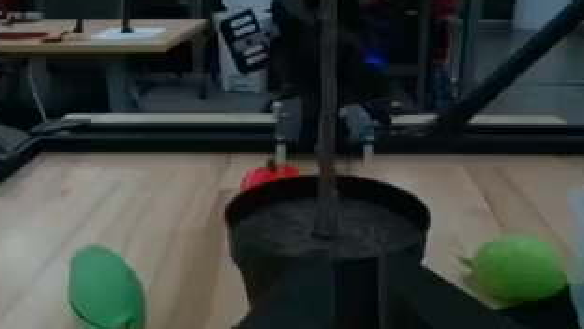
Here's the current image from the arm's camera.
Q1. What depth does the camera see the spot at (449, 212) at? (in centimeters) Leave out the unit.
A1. 59.0

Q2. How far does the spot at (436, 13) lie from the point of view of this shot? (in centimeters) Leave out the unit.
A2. 304.4

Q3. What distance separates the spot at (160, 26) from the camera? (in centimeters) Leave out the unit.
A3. 254.1

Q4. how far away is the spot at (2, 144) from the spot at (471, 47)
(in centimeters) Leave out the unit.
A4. 193.6

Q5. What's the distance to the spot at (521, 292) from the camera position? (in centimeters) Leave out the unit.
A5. 42.1

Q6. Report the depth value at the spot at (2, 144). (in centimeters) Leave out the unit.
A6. 75.9

